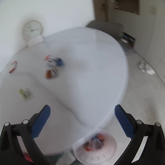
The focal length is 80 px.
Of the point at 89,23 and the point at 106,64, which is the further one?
the point at 89,23

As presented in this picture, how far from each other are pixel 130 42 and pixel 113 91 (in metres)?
2.025

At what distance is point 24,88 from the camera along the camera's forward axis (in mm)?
329

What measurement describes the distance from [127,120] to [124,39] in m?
2.382

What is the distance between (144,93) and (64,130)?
1248mm

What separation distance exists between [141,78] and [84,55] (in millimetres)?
1230

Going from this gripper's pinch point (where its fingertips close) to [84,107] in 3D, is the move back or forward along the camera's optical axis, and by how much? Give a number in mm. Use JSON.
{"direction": "forward", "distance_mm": 115}

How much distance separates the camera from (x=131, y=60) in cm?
137.0

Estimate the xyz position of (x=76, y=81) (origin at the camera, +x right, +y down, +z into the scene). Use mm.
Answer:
(-24, -3, 308)

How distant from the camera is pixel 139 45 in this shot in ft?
4.230

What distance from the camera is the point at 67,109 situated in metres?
0.248

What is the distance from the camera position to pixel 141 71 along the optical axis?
116.6 centimetres

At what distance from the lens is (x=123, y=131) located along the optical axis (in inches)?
27.85

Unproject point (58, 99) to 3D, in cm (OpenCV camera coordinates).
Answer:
(-8.8, 6.3, 27.3)

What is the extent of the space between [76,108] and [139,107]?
1.025 metres

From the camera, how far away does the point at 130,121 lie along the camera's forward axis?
0.065 m

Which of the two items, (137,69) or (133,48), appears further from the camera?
(133,48)

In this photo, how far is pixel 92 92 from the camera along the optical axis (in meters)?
0.272

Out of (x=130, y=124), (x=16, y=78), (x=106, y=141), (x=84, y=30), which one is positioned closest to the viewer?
(x=130, y=124)

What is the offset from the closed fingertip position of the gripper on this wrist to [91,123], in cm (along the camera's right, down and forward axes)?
(2.6, 8.5, 8.3)

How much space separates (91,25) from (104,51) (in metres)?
0.587

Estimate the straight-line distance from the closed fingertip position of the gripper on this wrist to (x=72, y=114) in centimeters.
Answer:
13.0

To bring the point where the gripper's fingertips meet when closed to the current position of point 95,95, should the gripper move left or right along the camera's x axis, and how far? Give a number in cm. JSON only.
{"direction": "right", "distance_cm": 4.3}

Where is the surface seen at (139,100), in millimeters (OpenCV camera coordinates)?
(810, 254, 888)

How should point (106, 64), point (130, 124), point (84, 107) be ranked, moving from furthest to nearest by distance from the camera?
point (106, 64), point (84, 107), point (130, 124)

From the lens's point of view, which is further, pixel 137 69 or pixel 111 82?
pixel 137 69

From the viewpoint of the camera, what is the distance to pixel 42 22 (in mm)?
577
